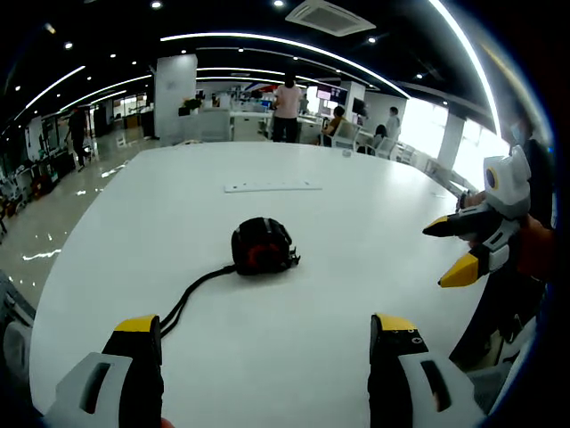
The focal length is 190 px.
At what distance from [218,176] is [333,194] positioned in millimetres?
362

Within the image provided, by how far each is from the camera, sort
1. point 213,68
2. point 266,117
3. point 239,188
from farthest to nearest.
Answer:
point 213,68 > point 266,117 > point 239,188

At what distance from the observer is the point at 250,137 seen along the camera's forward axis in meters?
3.142

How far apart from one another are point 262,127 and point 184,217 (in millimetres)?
3345

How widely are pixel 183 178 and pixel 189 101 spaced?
11.882ft

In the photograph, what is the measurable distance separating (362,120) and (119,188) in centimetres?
499.5

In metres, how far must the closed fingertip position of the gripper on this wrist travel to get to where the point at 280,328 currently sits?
0.130

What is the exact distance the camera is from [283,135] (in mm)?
2884

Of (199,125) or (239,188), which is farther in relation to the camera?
(199,125)

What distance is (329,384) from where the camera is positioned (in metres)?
0.160

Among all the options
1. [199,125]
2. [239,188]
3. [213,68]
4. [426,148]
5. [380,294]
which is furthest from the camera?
[213,68]

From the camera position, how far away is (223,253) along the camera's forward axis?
0.315 meters

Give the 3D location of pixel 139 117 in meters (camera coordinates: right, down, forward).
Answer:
(-3.955, -3.203, 3.820)

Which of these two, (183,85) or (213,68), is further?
(213,68)

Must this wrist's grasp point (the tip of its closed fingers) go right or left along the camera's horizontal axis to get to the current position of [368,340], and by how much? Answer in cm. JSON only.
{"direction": "right", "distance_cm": 13.1}

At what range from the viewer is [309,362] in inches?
7.29

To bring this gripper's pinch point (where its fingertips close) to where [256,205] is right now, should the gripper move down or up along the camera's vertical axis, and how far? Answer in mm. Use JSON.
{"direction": "up", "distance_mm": 108}

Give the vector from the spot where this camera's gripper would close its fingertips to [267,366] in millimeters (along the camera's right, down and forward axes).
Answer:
(-11, 106, 63)

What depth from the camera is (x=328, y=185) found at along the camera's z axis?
606 mm

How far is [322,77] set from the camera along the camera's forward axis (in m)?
5.150

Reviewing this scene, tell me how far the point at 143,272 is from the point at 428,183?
5.388ft

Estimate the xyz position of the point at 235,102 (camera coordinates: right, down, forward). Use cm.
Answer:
(-115.3, -371.8, 476.2)

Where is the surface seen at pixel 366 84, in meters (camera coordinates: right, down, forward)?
(3.233, -4.940, 4.604)

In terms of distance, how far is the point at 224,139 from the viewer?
2670mm

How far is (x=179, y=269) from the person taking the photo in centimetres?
27.3

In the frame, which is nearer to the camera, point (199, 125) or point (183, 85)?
point (199, 125)

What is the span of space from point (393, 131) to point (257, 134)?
9.954ft
